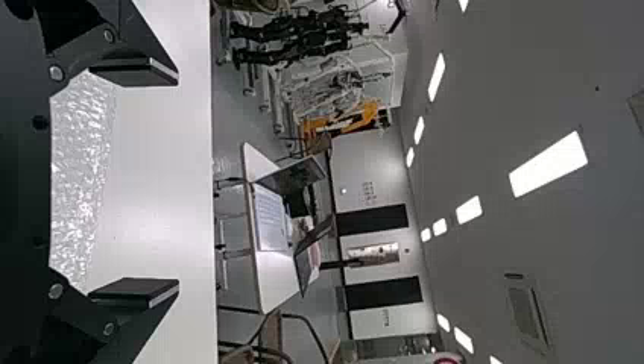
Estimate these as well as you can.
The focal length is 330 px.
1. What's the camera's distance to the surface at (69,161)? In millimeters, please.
284 millimeters
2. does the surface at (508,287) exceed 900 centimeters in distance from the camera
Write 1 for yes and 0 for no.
0
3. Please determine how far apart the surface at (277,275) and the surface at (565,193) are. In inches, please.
98.8 inches
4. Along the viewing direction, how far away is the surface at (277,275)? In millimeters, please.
1265 millimeters
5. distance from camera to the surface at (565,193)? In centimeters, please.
261.3 centimeters
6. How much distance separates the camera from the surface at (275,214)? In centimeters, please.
134.9 centimeters
